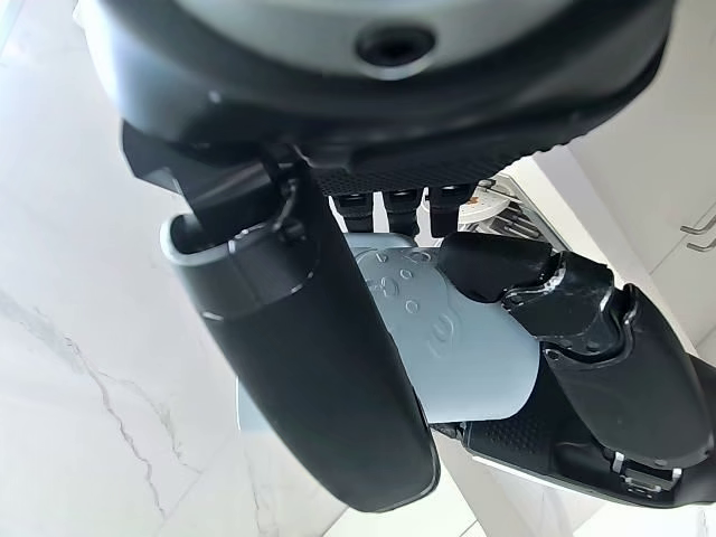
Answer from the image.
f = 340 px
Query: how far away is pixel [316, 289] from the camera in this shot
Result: 6.7 centimeters.
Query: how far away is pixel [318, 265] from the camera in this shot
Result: 6.5 centimeters.
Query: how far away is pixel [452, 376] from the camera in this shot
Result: 13.4 centimeters.
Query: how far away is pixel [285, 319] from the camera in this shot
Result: 6.8 centimeters.
